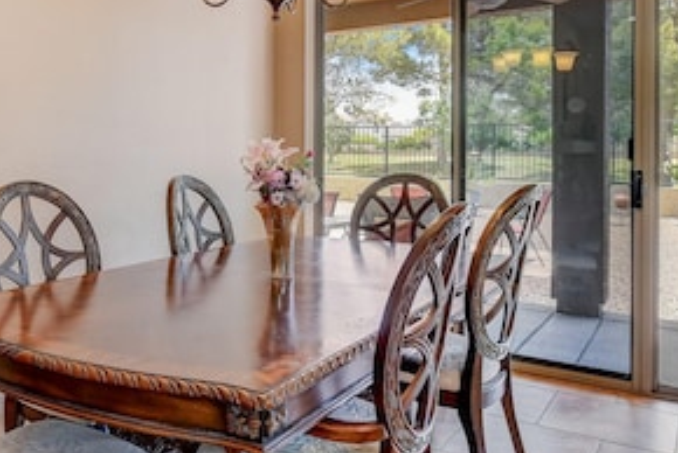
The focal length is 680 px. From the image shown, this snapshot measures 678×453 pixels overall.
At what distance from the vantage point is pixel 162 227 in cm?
342

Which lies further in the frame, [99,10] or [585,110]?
[585,110]

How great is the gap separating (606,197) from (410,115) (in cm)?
114

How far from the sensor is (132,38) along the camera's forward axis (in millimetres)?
3152

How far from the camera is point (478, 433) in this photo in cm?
225

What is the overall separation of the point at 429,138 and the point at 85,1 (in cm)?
214

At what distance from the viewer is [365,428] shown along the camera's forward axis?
5.10 ft

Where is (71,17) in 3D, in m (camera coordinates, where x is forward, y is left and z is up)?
(2.79, 1.19, 0.93)

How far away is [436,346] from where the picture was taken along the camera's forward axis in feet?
5.47

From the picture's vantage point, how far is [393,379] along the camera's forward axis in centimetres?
149

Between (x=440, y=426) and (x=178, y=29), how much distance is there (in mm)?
2306

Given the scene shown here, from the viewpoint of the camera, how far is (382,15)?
4179mm

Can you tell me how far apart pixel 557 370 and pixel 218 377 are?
2.89 m

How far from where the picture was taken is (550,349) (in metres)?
3.90

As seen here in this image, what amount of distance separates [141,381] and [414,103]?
3.15 m

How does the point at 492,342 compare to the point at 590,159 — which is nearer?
the point at 492,342

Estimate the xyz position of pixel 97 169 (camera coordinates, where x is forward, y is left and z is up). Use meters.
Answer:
(2.99, 1.12, 0.26)

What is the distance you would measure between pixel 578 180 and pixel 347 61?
152 centimetres

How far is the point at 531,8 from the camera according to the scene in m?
3.75

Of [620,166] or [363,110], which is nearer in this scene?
[620,166]

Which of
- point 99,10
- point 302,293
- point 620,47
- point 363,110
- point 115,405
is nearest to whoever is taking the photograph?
point 115,405

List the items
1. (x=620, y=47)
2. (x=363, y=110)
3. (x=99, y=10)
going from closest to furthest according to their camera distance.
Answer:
(x=99, y=10) < (x=620, y=47) < (x=363, y=110)

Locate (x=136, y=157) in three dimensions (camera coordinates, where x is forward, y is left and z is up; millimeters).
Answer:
(3229, 1007, 341)
